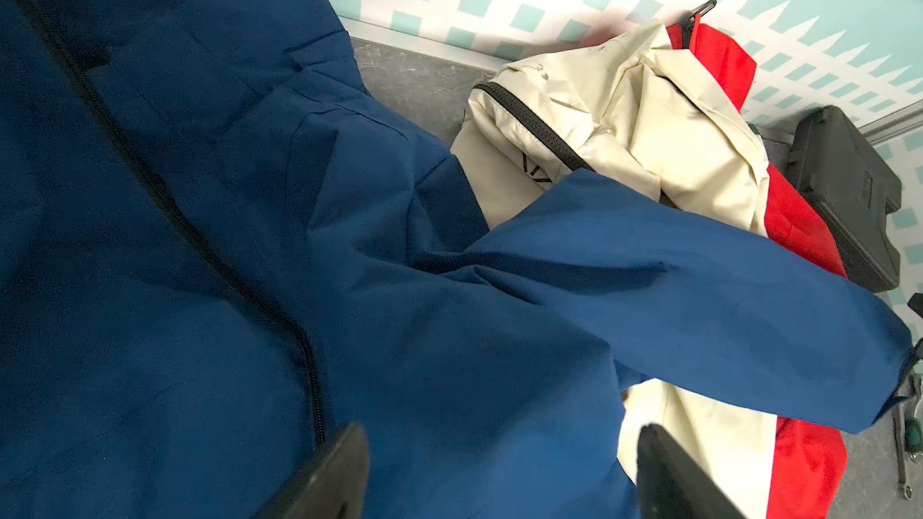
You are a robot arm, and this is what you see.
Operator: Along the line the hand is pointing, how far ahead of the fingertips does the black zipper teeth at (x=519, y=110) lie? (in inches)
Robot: 9.8
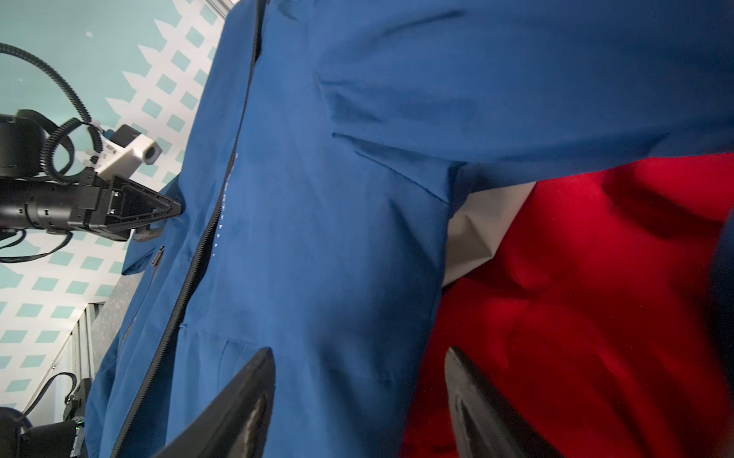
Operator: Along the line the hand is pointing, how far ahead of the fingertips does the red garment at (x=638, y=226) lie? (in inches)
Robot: 1.2
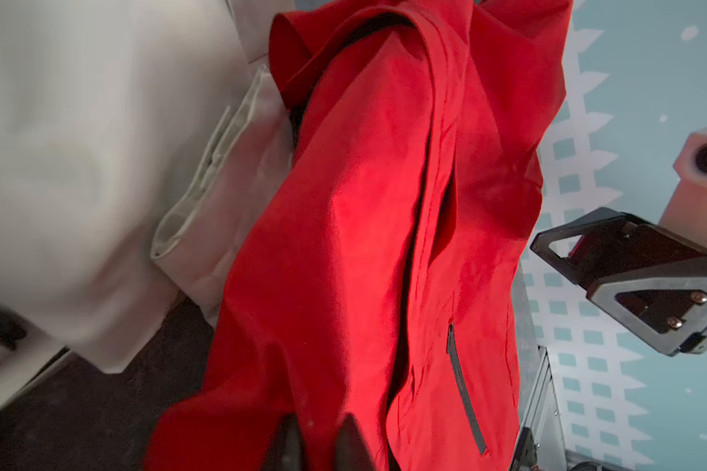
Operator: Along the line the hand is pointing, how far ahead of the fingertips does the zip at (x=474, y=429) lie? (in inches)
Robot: 6.7
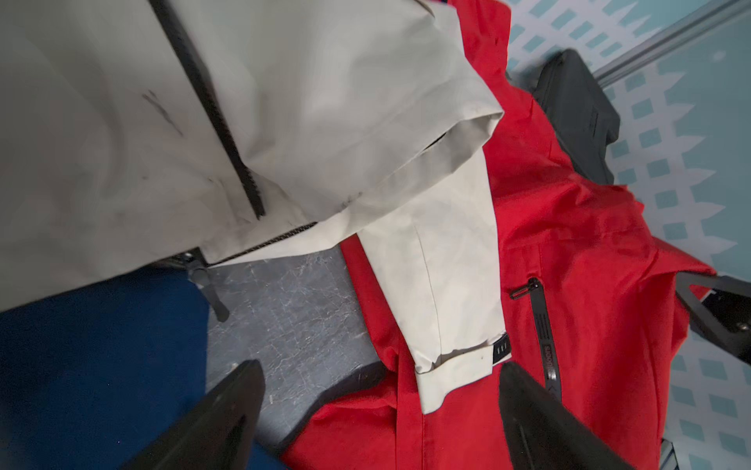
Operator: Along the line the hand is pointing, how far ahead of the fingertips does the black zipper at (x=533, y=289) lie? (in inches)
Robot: 6.8
